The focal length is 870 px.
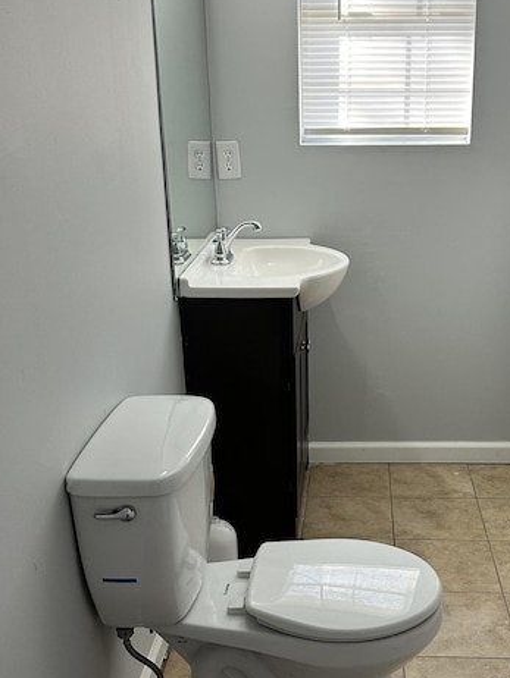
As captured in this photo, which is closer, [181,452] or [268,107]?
[181,452]

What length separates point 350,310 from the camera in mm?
3215

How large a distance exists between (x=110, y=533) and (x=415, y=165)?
75.5 inches

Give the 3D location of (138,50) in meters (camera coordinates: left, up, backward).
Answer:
(0.27, 0.67, -2.10)

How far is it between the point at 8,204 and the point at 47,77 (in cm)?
29

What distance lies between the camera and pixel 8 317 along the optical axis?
4.32 ft

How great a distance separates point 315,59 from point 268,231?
0.60m

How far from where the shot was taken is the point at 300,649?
165cm

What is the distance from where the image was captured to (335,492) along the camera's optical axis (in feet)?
10.3

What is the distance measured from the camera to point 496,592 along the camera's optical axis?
247 centimetres

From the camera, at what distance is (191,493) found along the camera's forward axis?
1763 millimetres

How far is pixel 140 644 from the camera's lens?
2.17 metres

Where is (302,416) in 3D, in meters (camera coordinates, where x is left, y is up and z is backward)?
(-0.16, -0.26, -2.86)

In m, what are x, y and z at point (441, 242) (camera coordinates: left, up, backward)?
(-0.67, 0.35, -3.11)

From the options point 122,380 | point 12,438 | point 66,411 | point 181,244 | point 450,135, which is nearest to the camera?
point 12,438

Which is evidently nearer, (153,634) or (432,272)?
(153,634)

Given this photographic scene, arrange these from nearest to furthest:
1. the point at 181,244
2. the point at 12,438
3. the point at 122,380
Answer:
the point at 12,438
the point at 122,380
the point at 181,244

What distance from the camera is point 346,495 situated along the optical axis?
10.2ft

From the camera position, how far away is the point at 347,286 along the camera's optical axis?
3187 millimetres

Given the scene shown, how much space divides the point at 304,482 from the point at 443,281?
0.89 m

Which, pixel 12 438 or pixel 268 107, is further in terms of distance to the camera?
pixel 268 107

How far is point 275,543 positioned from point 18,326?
0.82 metres

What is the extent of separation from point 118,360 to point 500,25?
184 cm
